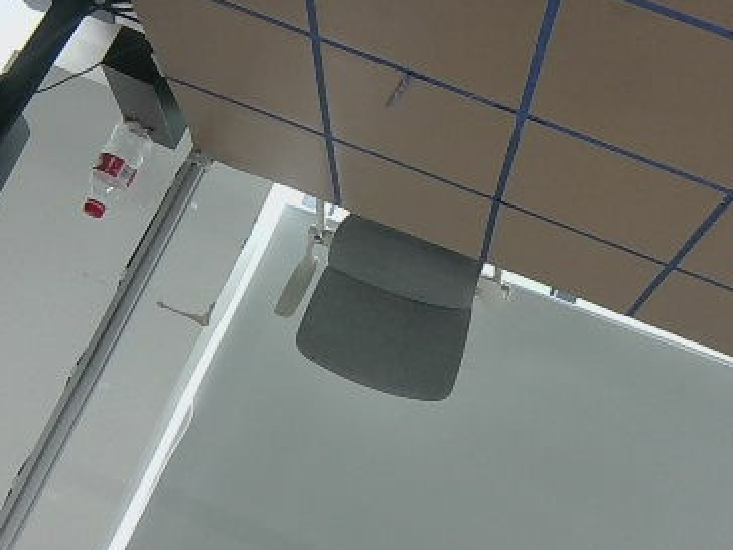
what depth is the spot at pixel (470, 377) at Roughly 2.40 metres
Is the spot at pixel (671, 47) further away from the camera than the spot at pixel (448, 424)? No
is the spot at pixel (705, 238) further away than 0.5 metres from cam Yes
